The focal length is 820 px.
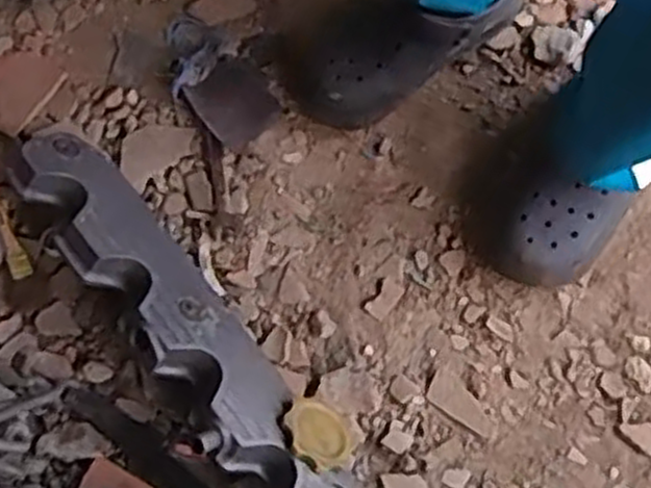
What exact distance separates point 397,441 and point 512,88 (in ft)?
1.37

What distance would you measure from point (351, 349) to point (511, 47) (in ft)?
1.30

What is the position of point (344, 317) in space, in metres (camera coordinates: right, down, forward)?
(0.019, 0.076, 0.857)

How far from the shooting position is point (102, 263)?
30.49 inches

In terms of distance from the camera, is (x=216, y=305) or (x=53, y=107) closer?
(x=216, y=305)

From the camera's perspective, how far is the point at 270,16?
95.7 centimetres

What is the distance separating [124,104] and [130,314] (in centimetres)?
28.4

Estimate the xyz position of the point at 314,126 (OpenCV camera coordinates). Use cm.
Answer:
(-1.4, -13.3, 92.1)

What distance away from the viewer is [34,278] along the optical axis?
844 mm

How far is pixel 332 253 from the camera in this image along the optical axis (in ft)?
2.88

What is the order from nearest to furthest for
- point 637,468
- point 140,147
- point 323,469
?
1. point 323,469
2. point 637,468
3. point 140,147

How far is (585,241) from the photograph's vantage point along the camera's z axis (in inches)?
32.70

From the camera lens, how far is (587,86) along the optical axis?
698 mm

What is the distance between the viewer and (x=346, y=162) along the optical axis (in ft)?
2.99

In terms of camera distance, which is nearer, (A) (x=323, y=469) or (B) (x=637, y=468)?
(A) (x=323, y=469)

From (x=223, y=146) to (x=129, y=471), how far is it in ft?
1.17

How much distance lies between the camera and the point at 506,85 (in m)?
0.94

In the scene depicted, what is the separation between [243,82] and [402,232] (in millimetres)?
252

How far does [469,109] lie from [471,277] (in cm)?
19.7

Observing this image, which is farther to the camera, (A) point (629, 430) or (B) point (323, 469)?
(A) point (629, 430)

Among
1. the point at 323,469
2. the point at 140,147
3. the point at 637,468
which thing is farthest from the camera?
the point at 140,147

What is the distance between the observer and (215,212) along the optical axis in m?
0.88

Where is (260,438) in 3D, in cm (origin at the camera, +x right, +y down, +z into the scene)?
(-5.8, 17.2, 72.9)
